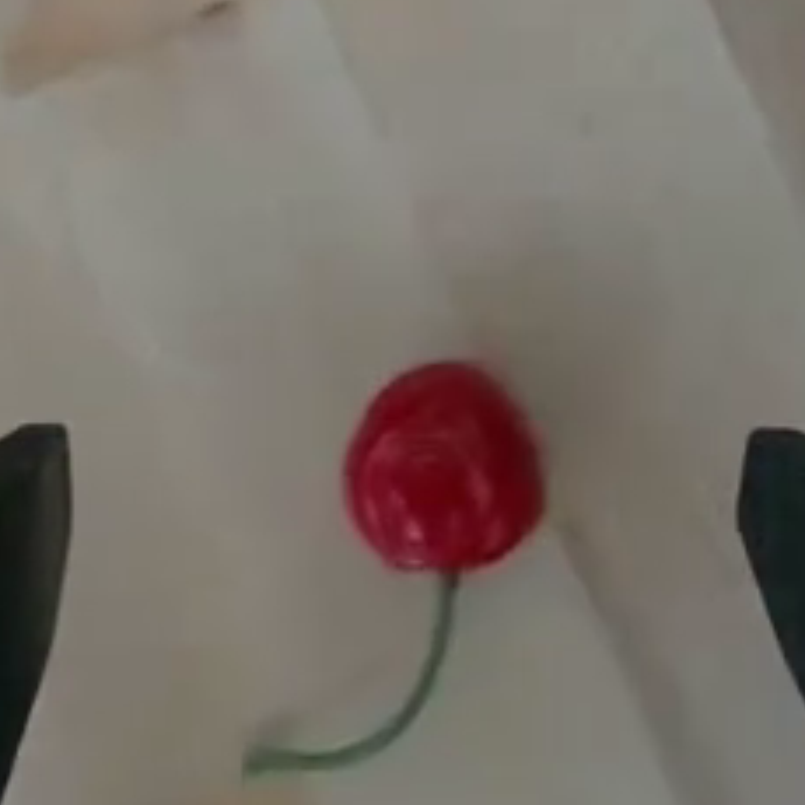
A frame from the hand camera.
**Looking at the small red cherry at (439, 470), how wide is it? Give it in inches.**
0.9 inches

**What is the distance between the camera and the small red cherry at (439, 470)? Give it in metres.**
0.131 metres

